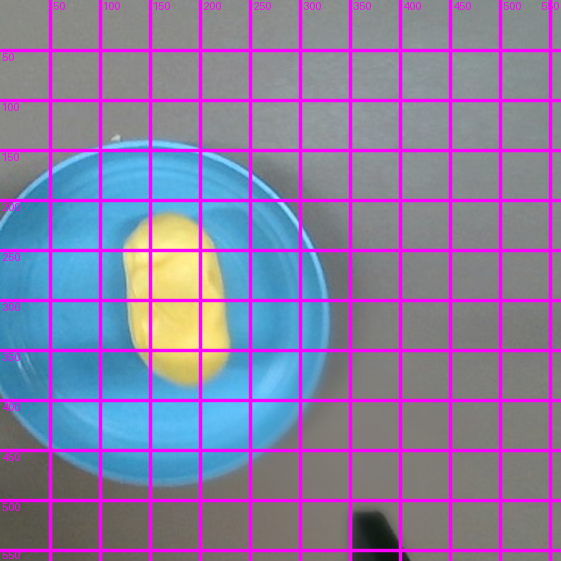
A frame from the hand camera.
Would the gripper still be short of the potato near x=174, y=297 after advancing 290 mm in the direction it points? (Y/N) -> N
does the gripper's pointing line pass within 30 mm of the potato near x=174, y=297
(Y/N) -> N
